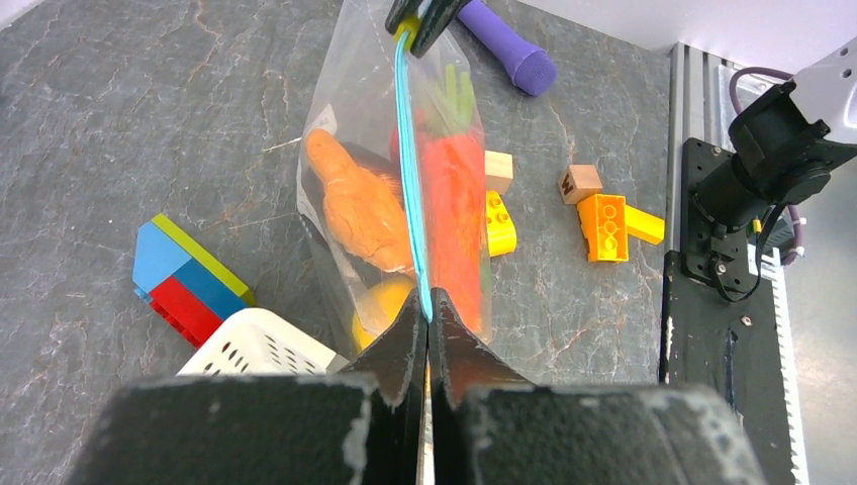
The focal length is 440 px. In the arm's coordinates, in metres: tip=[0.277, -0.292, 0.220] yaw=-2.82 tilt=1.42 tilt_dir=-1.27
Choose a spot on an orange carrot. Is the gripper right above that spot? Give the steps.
Orange carrot: pixel (452, 207)
Spot straight below the gripper: (393, 408)
Error right in the image ≈ 0.020 m
Error up in the image ≈ 0.082 m
Image right, in the arm's axes = (cos(yaw), sin(yaw)) = (cos(-2.82), sin(-2.82)) = (-0.949, -0.316)
Image up, in the arm's axes = (-sin(yaw), cos(yaw)) = (0.316, -0.949)
Move = error right × image right + error up × image up = 0.020 × (-0.949, -0.316) + 0.082 × (0.316, -0.949) = (0.007, -0.084) m
Target = tip + move = (0.277, -0.292) + (0.007, -0.084) = (0.284, -0.376) m
Length of the move = √(0.007² + (-0.084)²) = 0.084 m
Lined up (within 0.02 m)? 0.084 ≥ 0.02, so no
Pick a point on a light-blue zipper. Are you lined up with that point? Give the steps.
Light-blue zipper: pixel (408, 152)
Spot straight below the gripper: (393, 408)
Error right in the image ≈ -0.010 m (measured in the arm's xy plane; from this camera angle, the point appears right of the landing spot)
Error up in the image ≈ 0.046 m
Image right, in the arm's axes = (cos(yaw), sin(yaw)) = (cos(-2.82), sin(-2.82)) = (-0.949, -0.316)
Image up, in the arm's axes = (-sin(yaw), cos(yaw)) = (0.316, -0.949)
Move = error right × image right + error up × image up = -0.010 × (-0.949, -0.316) + 0.046 × (0.316, -0.949) = (0.024, -0.040) m
Target = tip + move = (0.277, -0.292) + (0.024, -0.040) = (0.301, -0.332) m
Length of the move = √(0.024² + (-0.040)²) = 0.047 m
Lined up (within 0.02 m)? 0.047 ≥ 0.02, so no
